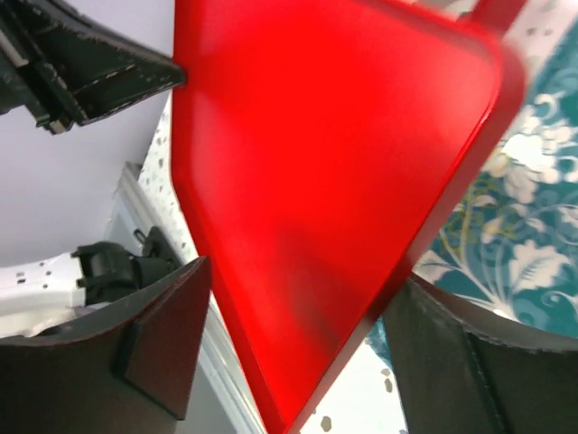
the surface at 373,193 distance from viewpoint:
4.9 inches.
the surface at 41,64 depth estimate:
9.2 inches.
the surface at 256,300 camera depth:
8.7 inches.
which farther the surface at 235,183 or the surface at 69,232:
The surface at 69,232.
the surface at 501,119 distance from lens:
3.3 inches.
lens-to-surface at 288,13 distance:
6.4 inches.
